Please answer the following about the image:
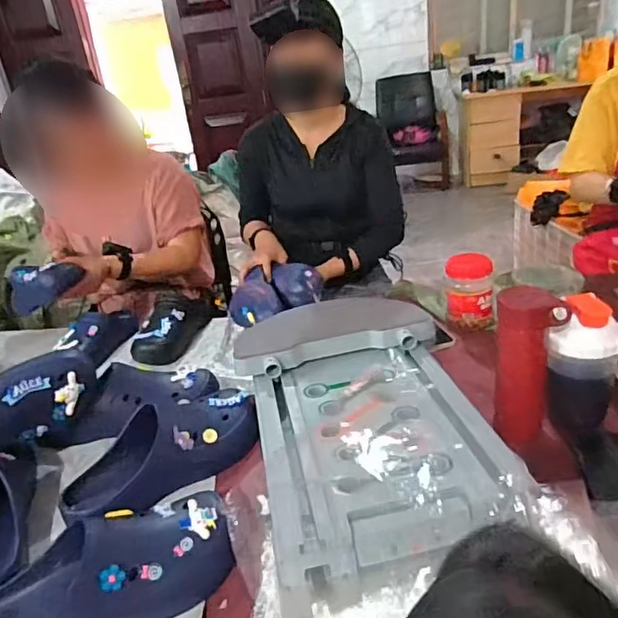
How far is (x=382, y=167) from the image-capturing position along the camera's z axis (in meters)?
1.432

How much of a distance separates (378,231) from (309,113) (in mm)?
370

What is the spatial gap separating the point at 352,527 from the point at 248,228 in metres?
1.084

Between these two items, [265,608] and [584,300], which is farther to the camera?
[584,300]

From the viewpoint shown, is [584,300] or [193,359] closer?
[584,300]

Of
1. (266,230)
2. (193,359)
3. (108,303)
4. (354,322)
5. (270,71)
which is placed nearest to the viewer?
(354,322)

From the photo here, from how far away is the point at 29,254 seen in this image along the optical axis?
8.549 feet

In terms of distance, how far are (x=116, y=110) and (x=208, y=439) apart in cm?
96.4

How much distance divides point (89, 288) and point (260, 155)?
57.0 cm

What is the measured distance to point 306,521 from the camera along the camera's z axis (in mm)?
587

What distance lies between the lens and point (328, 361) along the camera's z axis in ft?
3.013

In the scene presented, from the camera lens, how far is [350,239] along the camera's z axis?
4.900 feet

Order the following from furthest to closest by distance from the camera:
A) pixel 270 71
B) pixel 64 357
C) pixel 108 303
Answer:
pixel 108 303 > pixel 270 71 > pixel 64 357

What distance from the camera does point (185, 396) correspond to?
90.6 cm

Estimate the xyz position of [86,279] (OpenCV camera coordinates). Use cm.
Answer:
(-52.9, -7.1, 126.2)

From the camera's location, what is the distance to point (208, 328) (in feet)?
4.266

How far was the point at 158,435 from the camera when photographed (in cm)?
75.4

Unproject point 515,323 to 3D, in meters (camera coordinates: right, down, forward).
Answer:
(0.270, 0.019, 0.697)

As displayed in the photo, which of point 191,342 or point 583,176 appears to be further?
point 583,176

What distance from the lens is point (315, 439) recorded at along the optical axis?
72.6 cm

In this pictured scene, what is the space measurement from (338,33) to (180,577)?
3.941 feet

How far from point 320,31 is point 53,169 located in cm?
76.4

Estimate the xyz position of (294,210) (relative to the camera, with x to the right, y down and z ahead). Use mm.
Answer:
(-40, -276, 1490)
